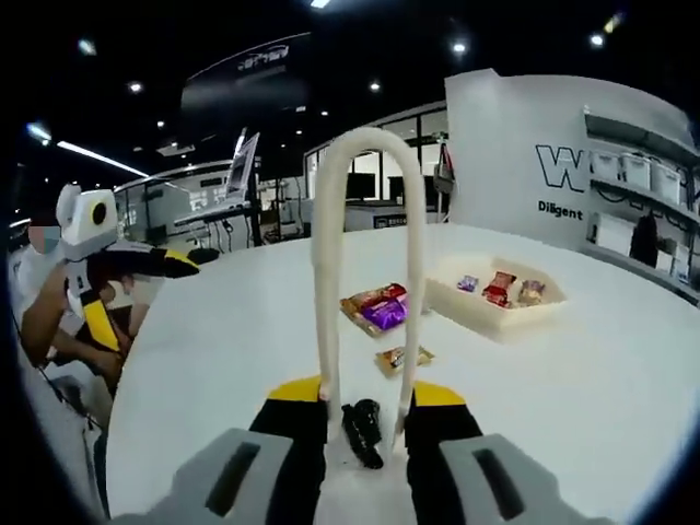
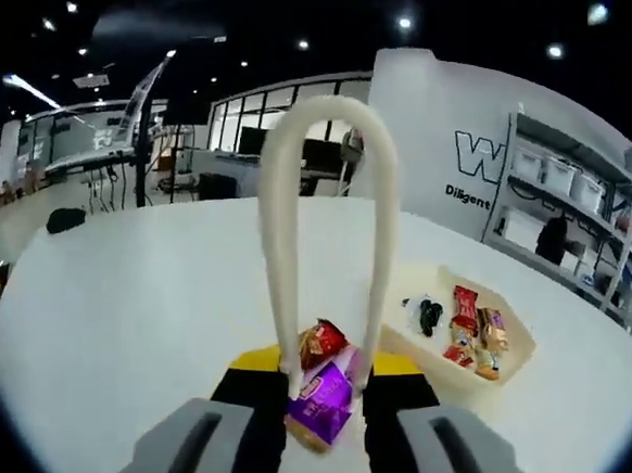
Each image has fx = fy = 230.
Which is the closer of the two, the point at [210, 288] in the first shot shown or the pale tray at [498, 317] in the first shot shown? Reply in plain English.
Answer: Of the two, the point at [210, 288] in the first shot shown and the pale tray at [498, 317] in the first shot shown, the one nearest the camera is the pale tray at [498, 317] in the first shot shown.
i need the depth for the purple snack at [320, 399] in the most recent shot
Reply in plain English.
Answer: The distance from the camera to the purple snack at [320, 399] in the most recent shot comes out to 10.7cm.
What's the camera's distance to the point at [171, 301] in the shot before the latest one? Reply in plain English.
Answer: Relative to the camera, the point at [171, 301] in the shot before the latest one sits at a depth of 27.5cm.
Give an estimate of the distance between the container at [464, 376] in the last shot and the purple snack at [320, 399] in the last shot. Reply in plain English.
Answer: A straight line from the container at [464, 376] in the last shot to the purple snack at [320, 399] in the last shot would be 10.3cm long.
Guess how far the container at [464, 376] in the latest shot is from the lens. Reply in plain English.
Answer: The z-distance from the camera to the container at [464, 376] in the latest shot is 11.4cm.
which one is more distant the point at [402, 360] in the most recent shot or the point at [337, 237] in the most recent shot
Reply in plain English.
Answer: Seen from the camera, of the point at [402, 360] in the most recent shot and the point at [337, 237] in the most recent shot the further one is the point at [337, 237] in the most recent shot.
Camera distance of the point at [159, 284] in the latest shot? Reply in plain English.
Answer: The picture puts the point at [159, 284] in the latest shot at a depth of 19.1cm.
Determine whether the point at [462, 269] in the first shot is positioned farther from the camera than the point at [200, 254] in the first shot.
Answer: no
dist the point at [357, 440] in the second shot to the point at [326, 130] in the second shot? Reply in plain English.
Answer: Measured in 3D, the distance from the point at [357, 440] in the second shot to the point at [326, 130] in the second shot is 379.1cm.
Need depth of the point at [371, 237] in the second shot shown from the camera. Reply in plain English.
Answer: From where the picture was taken, the point at [371, 237] in the second shot shown is about 47.9cm away.
